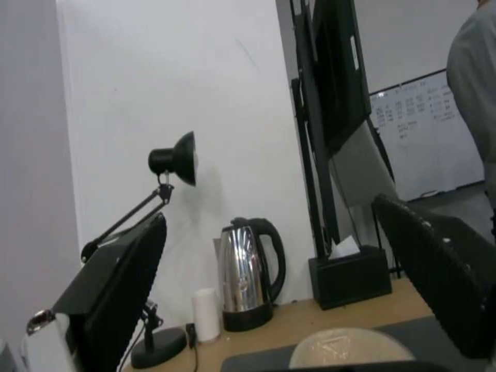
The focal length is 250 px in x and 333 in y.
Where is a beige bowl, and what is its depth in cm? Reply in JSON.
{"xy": [340, 346], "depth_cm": 38.3}
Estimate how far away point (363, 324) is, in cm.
56.4
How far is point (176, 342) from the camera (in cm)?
66.1
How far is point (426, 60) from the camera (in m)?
2.68
